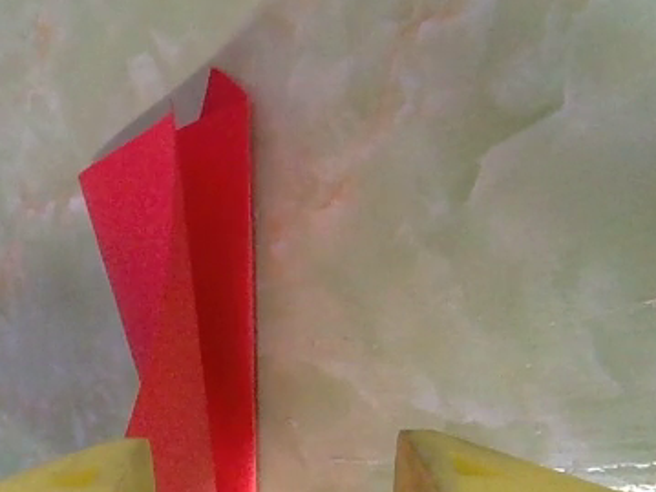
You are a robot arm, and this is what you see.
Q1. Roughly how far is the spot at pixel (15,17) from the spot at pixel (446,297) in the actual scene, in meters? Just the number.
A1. 0.183

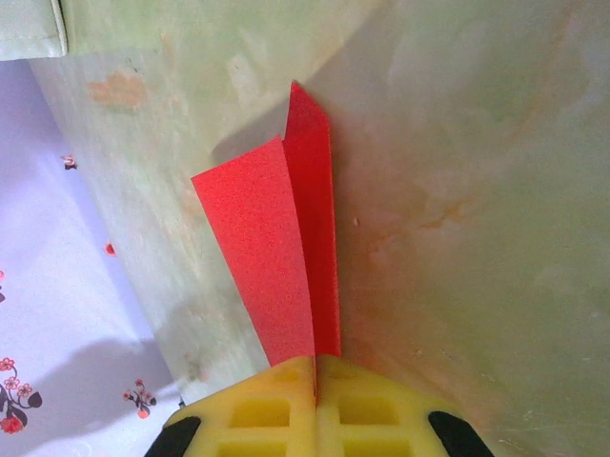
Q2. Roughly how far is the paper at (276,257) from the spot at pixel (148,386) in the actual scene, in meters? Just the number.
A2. 0.684

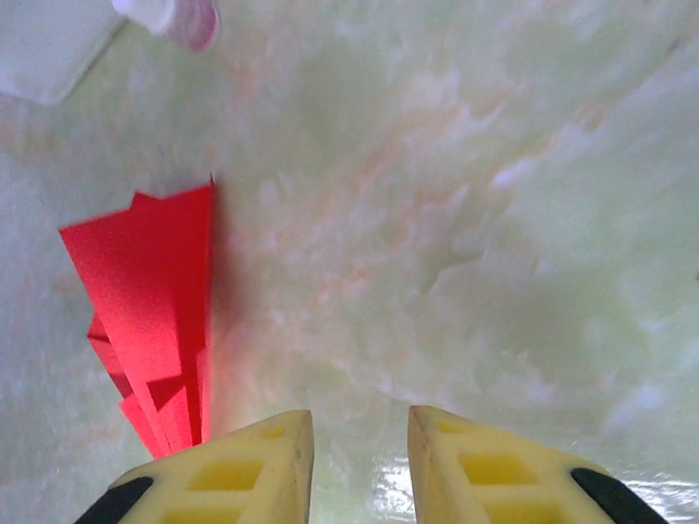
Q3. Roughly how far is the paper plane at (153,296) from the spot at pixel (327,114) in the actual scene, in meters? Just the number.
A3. 0.126

